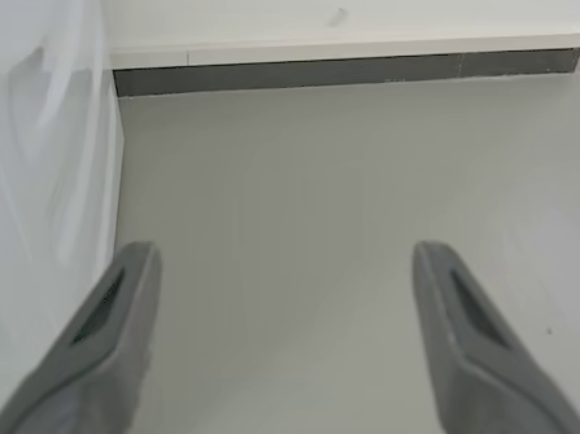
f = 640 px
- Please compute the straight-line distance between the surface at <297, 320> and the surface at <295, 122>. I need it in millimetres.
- 347 mm
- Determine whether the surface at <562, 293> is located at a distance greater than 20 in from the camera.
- yes
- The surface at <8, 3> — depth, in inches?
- 14 in
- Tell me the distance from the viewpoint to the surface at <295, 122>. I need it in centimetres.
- 90 cm
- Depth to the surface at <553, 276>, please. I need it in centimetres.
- 69 cm
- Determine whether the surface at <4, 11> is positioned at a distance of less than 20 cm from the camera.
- no
